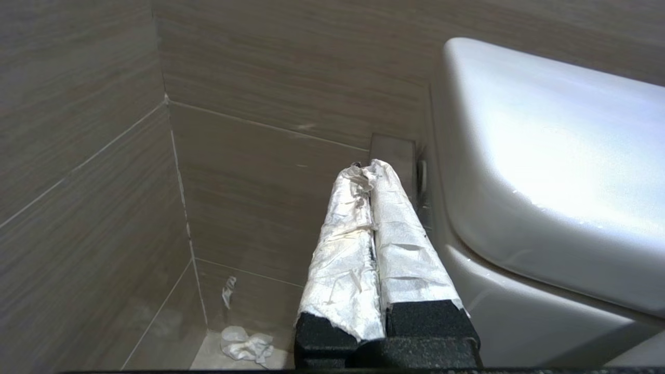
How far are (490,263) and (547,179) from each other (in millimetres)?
36

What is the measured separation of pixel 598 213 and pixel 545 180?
19 millimetres

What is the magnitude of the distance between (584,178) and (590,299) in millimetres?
46

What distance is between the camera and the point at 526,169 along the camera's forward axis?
0.401ft

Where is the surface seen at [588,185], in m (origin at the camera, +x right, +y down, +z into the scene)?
(0.092, -0.002, 0.122)

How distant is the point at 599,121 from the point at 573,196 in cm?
8.1

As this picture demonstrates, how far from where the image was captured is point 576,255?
0.375 feet

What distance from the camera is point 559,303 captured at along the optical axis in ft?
0.421

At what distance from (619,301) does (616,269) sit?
0.019 meters

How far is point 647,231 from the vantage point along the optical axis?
11.0cm

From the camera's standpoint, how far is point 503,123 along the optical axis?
143 millimetres

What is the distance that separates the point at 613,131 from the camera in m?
0.163

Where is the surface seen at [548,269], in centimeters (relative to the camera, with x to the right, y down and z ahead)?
(7.6, 2.8, 12.0)

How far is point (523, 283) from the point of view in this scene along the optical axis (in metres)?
0.127

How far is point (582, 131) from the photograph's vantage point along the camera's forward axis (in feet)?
0.508

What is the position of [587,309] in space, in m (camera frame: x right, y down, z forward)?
(0.096, 0.046, 0.128)

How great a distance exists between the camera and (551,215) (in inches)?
4.39
